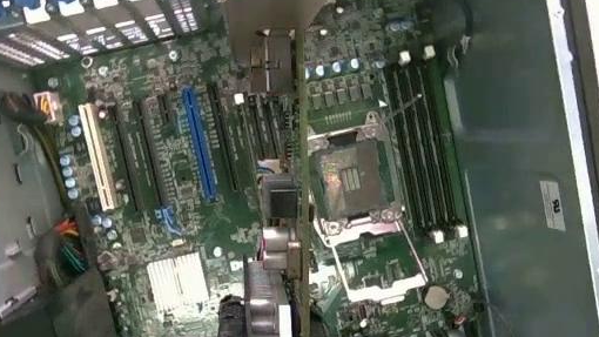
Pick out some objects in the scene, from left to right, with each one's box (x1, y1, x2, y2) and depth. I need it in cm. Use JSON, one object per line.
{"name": "colored wire bundle", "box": [55, 218, 88, 274], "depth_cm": 34.8}
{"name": "silver heatsink", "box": [147, 252, 209, 312], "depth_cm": 38.0}
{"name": "colored wire bundle", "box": [162, 208, 184, 236], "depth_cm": 37.1}
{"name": "computer processor", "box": [309, 113, 401, 222], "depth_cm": 38.2}

